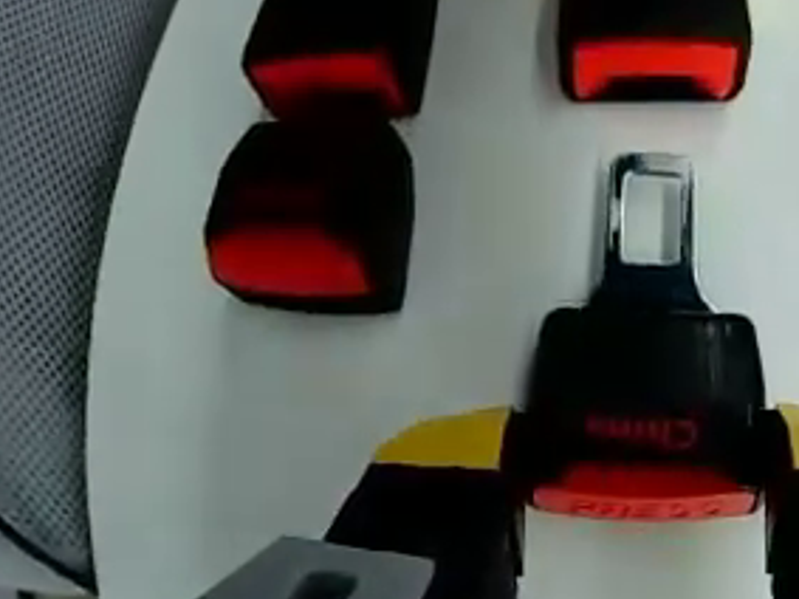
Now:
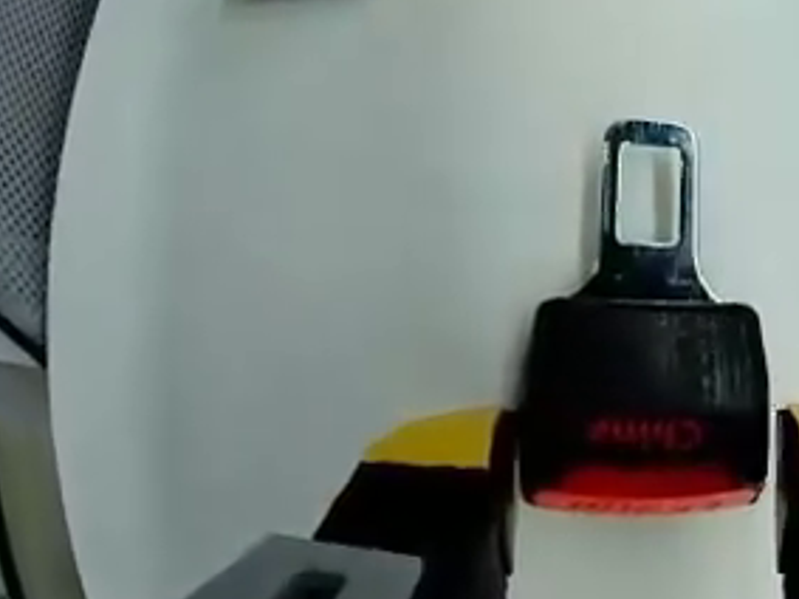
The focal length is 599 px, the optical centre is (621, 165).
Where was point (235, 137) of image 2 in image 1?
[261, 466]
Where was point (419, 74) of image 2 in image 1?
hidden
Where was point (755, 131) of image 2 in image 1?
out of view
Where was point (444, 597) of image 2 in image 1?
on the gripper
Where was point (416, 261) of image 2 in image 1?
out of view
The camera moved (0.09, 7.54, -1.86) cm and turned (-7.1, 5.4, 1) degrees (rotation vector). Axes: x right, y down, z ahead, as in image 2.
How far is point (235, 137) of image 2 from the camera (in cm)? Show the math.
Match in image 1: (261, 466)
Lens distortion: too large to triangulate
Estimated depth: about 14.3 cm
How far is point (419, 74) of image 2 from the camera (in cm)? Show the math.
Match in image 1: hidden, so can't triangulate
Estimated depth: about 15.5 cm
